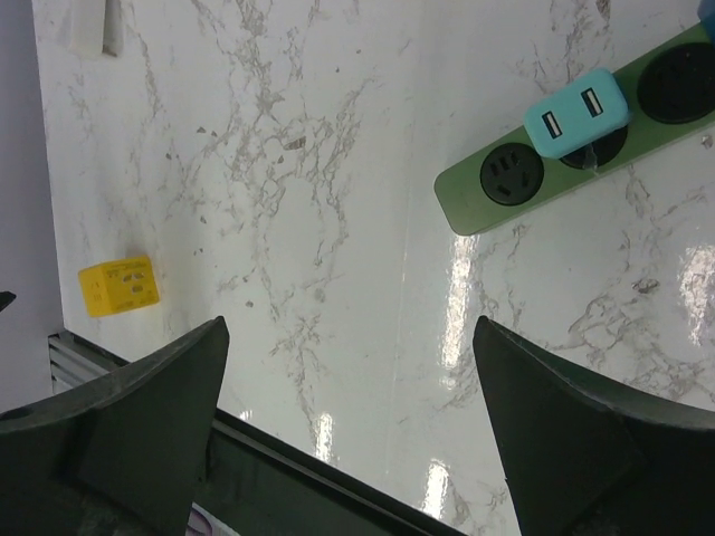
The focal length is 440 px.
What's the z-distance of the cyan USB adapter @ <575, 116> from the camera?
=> Approx. 19.5 centimeters
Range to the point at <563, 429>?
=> Approx. 8.6 centimeters
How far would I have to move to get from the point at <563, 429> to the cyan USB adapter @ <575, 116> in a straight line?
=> Approx. 16.0 centimeters
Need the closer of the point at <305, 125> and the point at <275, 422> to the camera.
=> The point at <305, 125>
